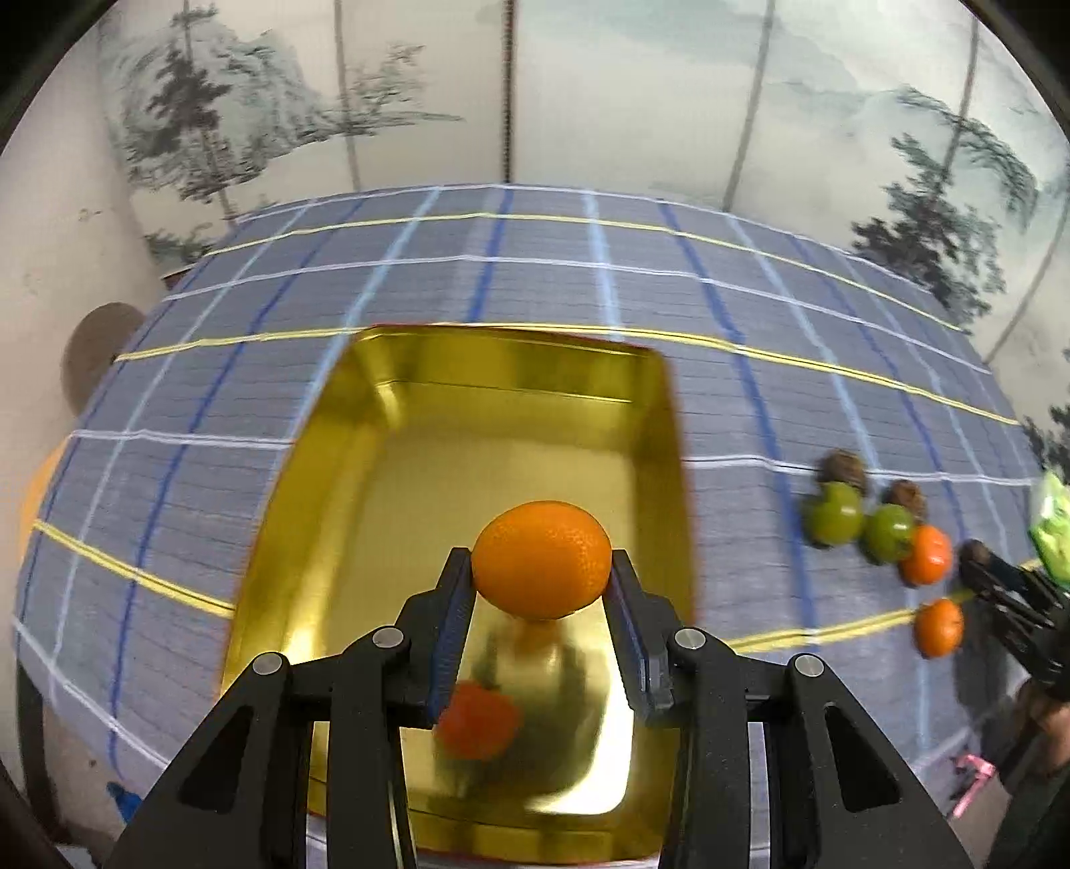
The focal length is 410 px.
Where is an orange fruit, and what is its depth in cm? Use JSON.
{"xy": [540, 562], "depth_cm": 10.2}
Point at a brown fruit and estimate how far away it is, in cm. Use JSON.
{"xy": [841, 466], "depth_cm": 20.7}
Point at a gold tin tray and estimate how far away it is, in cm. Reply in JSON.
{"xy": [433, 430], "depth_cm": 23.3}
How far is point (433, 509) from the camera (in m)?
0.206
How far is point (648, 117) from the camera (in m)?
0.601
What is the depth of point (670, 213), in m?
0.455
